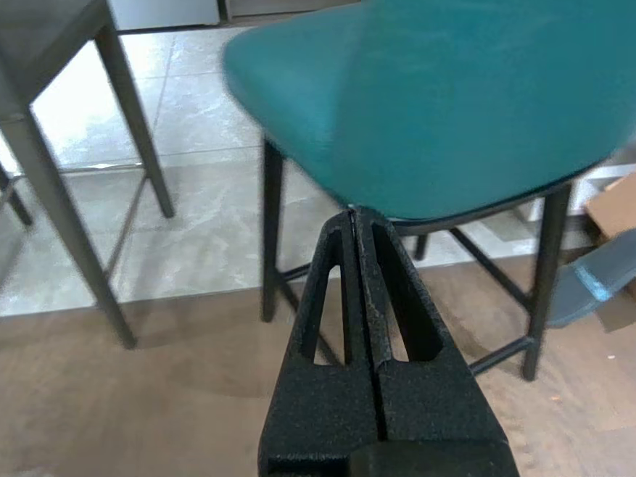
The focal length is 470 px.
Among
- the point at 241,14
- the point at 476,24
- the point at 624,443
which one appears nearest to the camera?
the point at 476,24

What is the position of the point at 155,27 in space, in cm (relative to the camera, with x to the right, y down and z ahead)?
(-79.8, -104.0, 231.7)

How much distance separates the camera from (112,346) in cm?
100.2

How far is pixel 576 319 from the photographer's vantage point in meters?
0.96

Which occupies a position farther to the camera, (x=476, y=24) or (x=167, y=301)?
(x=167, y=301)

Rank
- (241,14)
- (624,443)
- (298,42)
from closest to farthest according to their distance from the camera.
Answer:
(298,42)
(624,443)
(241,14)

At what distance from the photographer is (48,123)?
172.2cm

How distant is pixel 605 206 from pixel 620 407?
42.8 centimetres

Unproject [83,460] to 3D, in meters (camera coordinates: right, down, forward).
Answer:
(-0.418, 0.398, 0.833)

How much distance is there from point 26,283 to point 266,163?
78.6 cm

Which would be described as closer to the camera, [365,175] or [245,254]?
[365,175]

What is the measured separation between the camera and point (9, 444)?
2.801 ft

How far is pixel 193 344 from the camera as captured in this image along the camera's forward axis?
100.5cm

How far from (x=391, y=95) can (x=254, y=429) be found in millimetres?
726

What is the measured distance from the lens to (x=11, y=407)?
0.91m

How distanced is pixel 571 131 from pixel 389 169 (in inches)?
6.42

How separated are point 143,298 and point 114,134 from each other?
805 mm

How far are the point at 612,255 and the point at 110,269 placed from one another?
102.8 cm

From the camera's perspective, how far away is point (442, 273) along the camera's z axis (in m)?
1.13

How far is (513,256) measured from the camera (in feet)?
3.82

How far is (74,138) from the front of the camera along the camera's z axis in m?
1.64

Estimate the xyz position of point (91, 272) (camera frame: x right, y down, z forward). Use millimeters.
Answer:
(-402, 61, 837)
